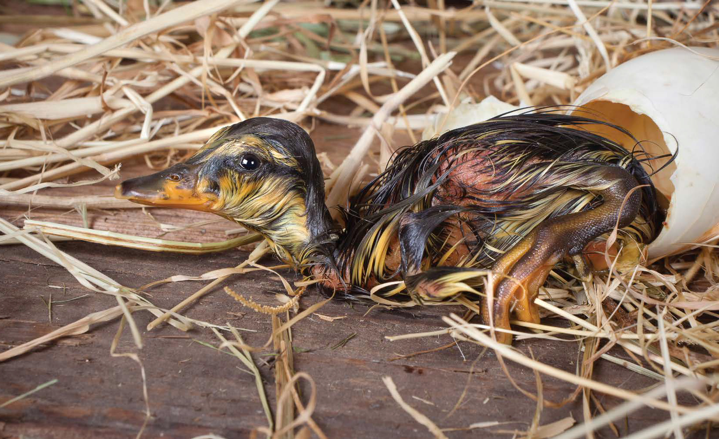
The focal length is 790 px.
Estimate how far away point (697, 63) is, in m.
0.18
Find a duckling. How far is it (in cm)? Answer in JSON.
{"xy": [426, 205], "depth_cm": 17.2}
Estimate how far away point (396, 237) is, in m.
0.17
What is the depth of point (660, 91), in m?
0.17
